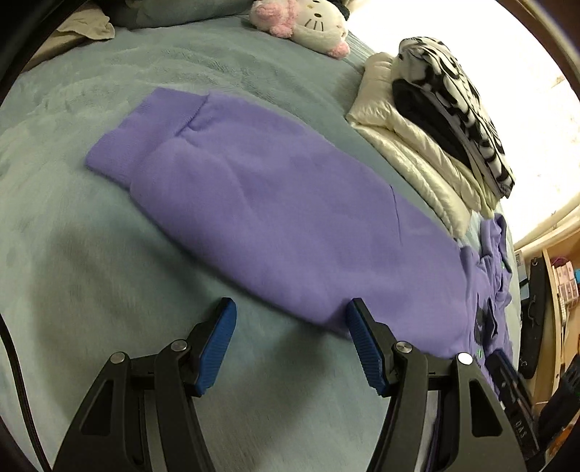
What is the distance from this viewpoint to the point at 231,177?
119 mm

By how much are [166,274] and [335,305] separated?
95 millimetres

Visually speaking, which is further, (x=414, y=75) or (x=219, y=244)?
(x=414, y=75)

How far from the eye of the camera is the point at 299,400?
0.343 feet

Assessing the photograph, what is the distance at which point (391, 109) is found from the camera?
0.23m

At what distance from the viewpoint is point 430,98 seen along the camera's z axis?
7.61 inches

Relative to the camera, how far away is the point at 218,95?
144 millimetres

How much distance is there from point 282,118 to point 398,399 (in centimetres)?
19.6

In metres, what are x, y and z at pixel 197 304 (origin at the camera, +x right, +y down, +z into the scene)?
(-0.045, 0.029, 0.101)

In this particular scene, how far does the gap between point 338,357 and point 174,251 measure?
113 millimetres

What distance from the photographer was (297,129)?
0.17 metres

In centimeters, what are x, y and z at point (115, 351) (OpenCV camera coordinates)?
(-8.2, 4.9, 7.2)

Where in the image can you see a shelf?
(558, 290)

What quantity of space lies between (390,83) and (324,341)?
34.0 cm

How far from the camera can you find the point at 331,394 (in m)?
0.11

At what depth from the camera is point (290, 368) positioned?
0.11m

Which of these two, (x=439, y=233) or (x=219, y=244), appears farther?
(x=439, y=233)

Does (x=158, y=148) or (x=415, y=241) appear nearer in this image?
(x=158, y=148)
